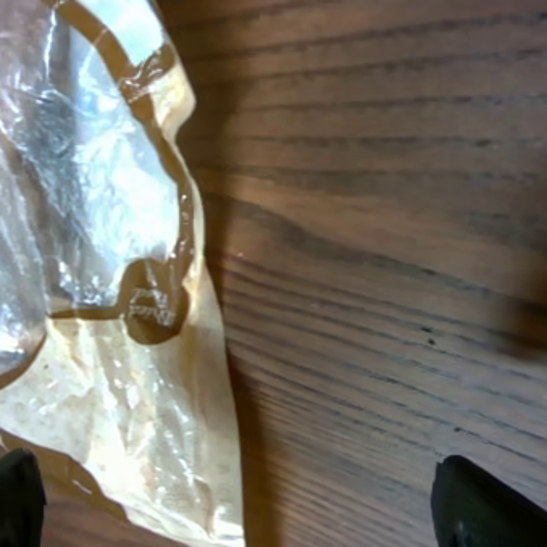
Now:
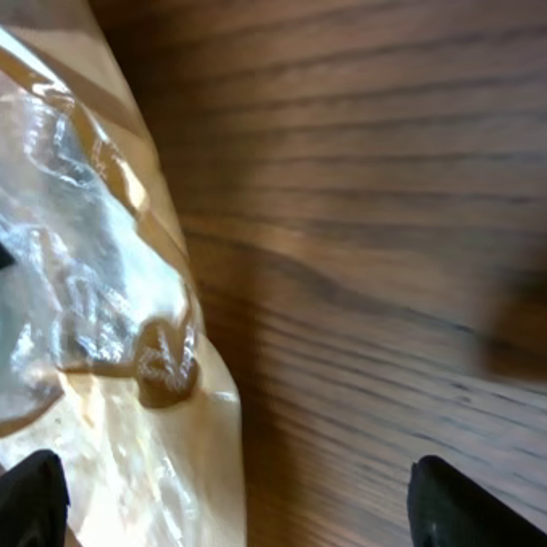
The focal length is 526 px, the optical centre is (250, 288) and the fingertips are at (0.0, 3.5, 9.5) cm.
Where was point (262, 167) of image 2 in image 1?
[232, 116]
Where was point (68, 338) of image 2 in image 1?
[52, 285]
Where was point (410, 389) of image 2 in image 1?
[380, 335]
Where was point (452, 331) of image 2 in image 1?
[422, 276]
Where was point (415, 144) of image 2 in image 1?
[382, 89]
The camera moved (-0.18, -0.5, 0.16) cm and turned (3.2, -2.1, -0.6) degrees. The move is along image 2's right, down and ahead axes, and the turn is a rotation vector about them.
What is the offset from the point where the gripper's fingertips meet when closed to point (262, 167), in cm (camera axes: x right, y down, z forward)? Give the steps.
Match in image 1: (232, 116)
Lens distortion: small
Corrected for the turn = (232, 116) rotated by (-3.2, 2.1, 0.6) degrees = (253, 148)
Disparity in y = 148 - 167 = -19 px
Pixels from centre = 148 - 288 = -140 px
Depth = (focal length * move down - pixels from centre * move ahead) / disparity = (526 * (-0.5) - (-140) * 0.16) / (-19) = (-263 - (-22.4)) / (-19) = -240.6 / (-19) = 12.7 cm
Right of the camera = (x - centre x) * depth / focal length = (262 - 250) * 12.7 / 526 = 0.3 cm
Down from the camera = (y - centre y) * depth / focal length = (167 - 288) * 12.7 / 526 = -2.9 cm
Offset = (right, down, depth) - fingertips = (0.3, -2.9, 12.7) - (0.0, 3.5, 9.5) = (0.3, -6.4, 3.2) cm
Between the fingers? no
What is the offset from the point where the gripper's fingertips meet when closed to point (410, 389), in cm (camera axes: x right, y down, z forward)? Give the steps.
Match in image 1: (380, 335)
Lens distortion: small
Corrected for the turn = (380, 335) rotated by (-3.2, 2.1, 0.6) degrees = (401, 367)
Disparity in y = 367 - 389 = -22 px
Pixels from centre = 367 - 288 = 79 px
Depth = (focal length * move down - pixels from centre * move ahead) / disparity = (526 * (-0.5) - 79 * 0.16) / (-22) = (-263 - 12.64) / (-22) = -275.64 / (-22) = 12.5 cm
Right of the camera = (x - centre x) * depth / focal length = (410 - 250) * 12.5 / 526 = 3.8 cm
Down from the camera = (y - centre y) * depth / focal length = (389 - 288) * 12.5 / 526 = 2.4 cm
Offset = (right, down, depth) - fingertips = (3.8, 2.4, 12.5) - (0.0, 3.5, 9.5) = (3.8, -1.1, 3.0) cm
Between the fingers? no
